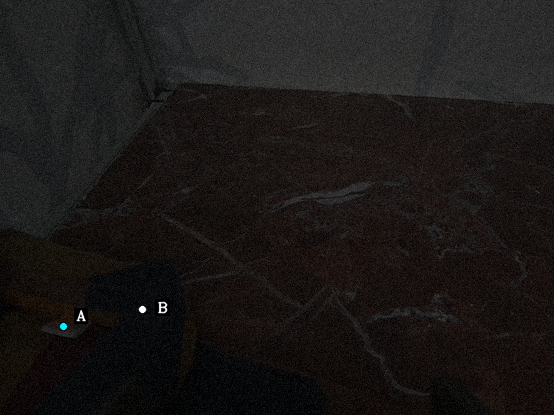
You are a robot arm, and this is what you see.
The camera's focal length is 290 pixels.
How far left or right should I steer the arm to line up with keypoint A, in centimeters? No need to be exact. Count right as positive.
-12

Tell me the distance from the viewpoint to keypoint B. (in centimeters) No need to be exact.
14

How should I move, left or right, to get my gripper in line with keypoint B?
left

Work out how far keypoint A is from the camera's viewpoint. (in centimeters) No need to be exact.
16

